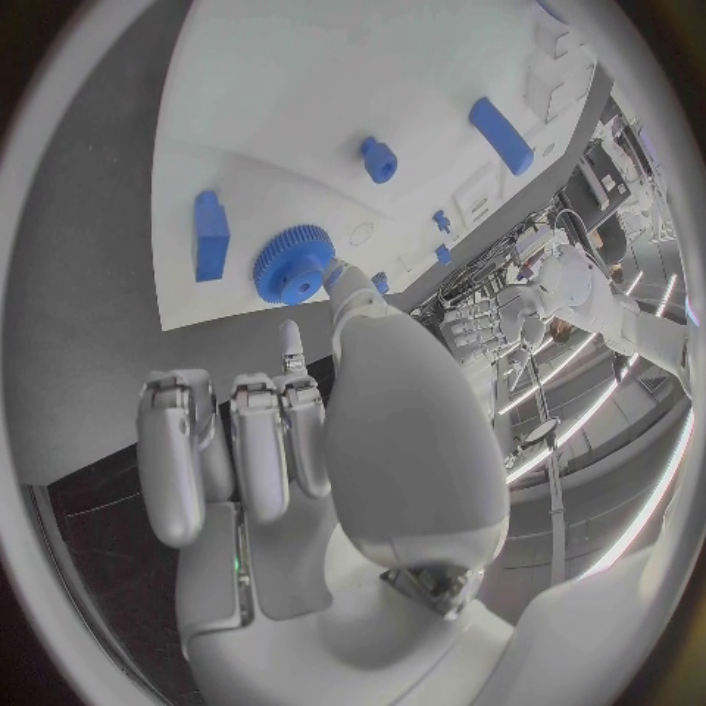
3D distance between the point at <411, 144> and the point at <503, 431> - 4.536 meters
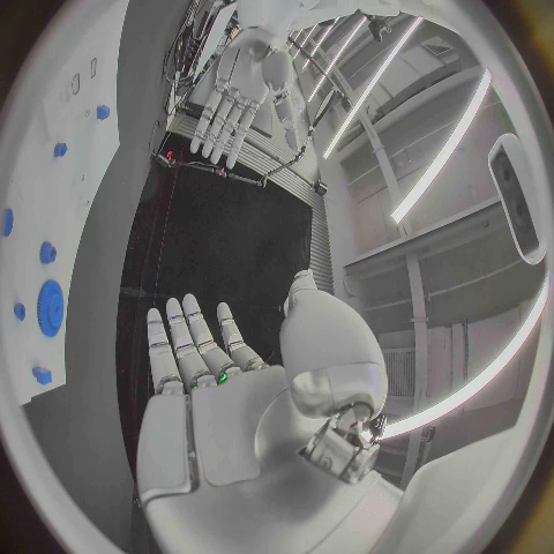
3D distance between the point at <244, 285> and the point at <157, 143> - 0.780 meters
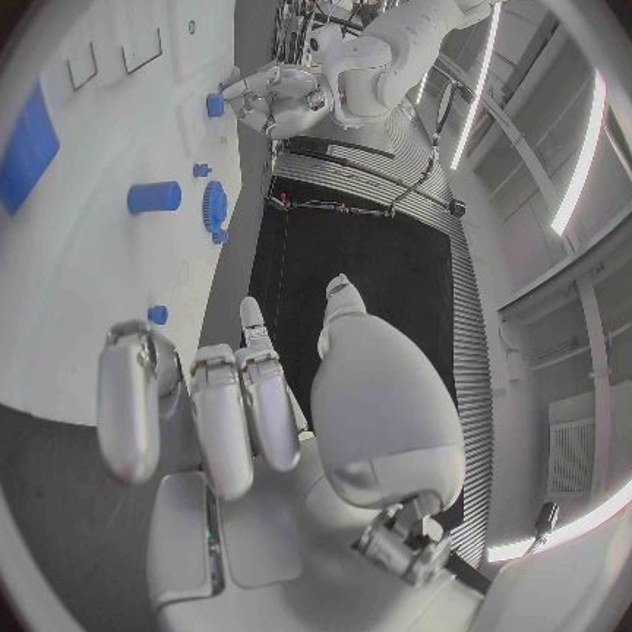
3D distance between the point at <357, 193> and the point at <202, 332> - 1.118 meters
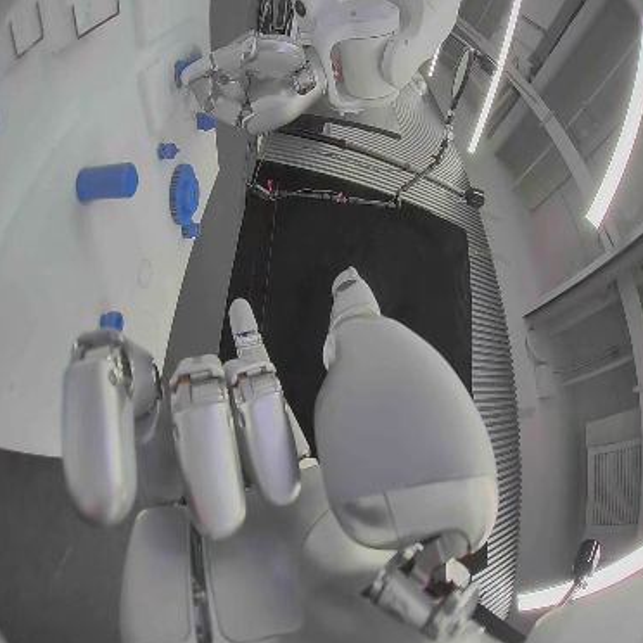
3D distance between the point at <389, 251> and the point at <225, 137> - 0.925 meters
